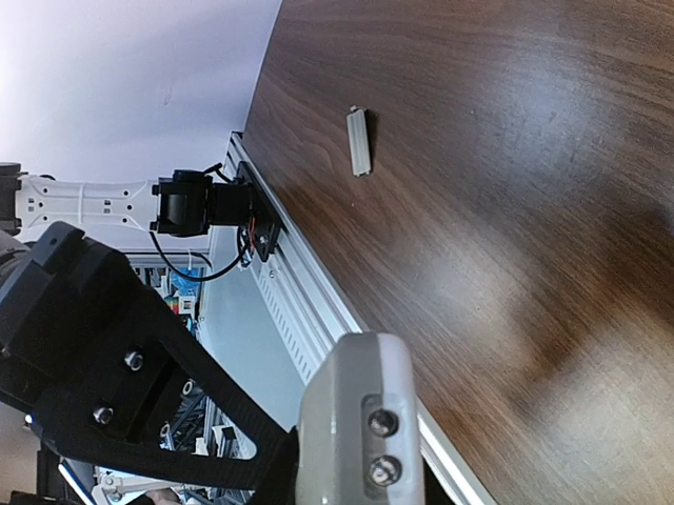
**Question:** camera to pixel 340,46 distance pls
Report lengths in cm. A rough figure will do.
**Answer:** Maybe 33 cm.

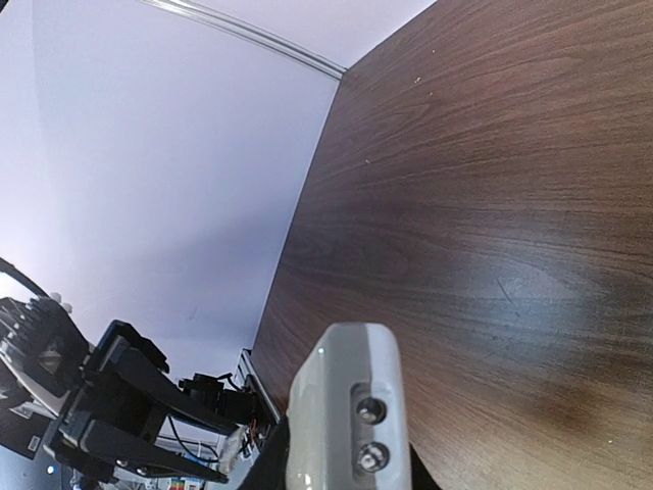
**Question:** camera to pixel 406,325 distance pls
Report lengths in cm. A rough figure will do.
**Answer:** Maybe 31 cm.

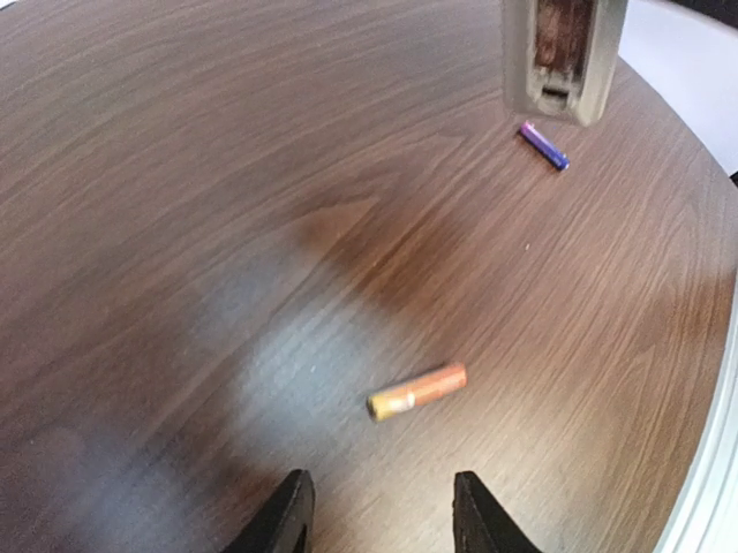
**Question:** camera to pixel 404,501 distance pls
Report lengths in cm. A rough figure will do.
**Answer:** Maybe 14 cm.

